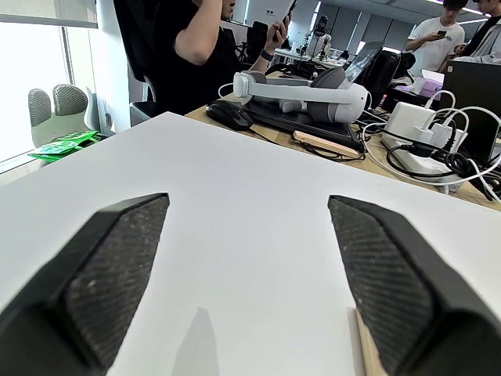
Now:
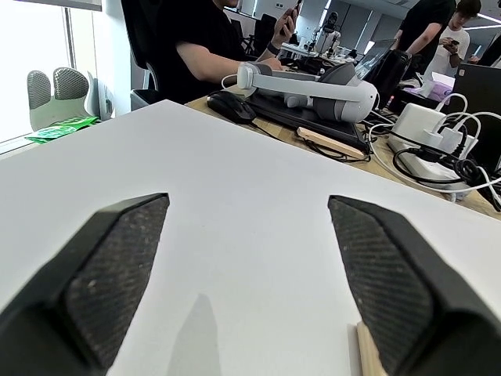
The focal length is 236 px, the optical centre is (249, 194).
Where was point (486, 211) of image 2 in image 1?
[479, 201]
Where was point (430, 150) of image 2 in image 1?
[422, 145]
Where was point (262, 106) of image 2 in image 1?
[259, 112]
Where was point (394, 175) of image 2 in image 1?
[389, 172]
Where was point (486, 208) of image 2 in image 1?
[479, 198]
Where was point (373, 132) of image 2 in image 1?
[366, 131]
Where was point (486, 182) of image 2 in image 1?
[476, 173]
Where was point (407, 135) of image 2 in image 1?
[399, 133]
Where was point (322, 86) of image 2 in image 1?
[315, 91]
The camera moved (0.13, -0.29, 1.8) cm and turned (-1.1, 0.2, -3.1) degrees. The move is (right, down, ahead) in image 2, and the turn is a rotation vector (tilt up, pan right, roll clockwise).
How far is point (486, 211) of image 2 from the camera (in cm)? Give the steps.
Match in image 1: (479, 201)
Lens distortion: small
Corrected for the turn = (479, 201) rotated by (1.1, -0.2, 3.1) degrees = (477, 209)
Parallax in x = 477 - 486 = -9 px, too small to triangulate
Depth by eye ≈ 40.3 cm
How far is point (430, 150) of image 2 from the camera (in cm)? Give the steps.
Match in image 1: (422, 145)
Lens distortion: small
Corrected for the turn = (422, 145) rotated by (1.1, -0.2, 3.1) degrees = (424, 150)
Parallax in x = 424 - 430 = -6 px, too small to triangulate
Depth by eye ≈ 45.8 cm
